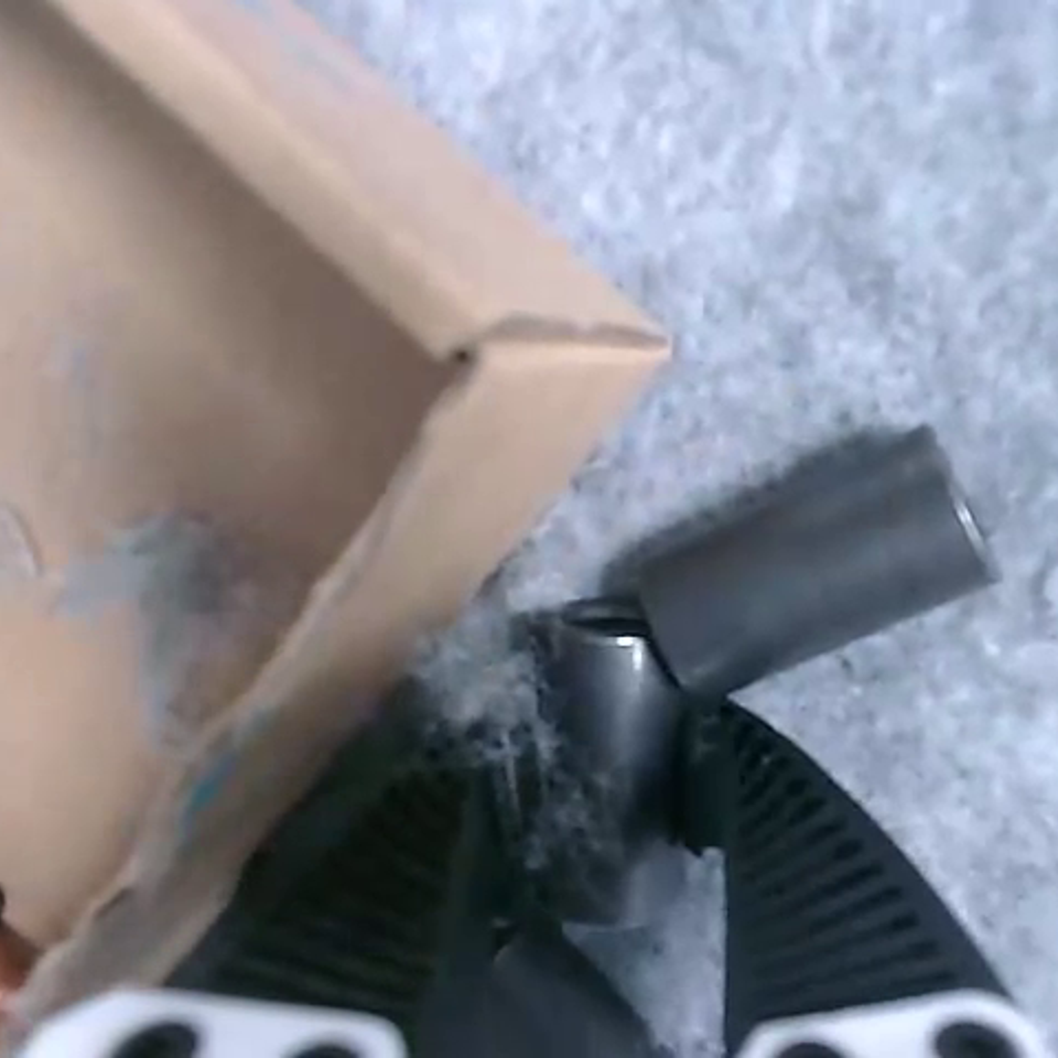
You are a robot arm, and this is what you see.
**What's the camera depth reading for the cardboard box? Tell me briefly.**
Looks like 12.5 cm.

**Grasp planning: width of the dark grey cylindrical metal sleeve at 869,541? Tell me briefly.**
Close to 1.8 cm.

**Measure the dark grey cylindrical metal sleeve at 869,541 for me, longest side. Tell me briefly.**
Around 3.6 cm long.

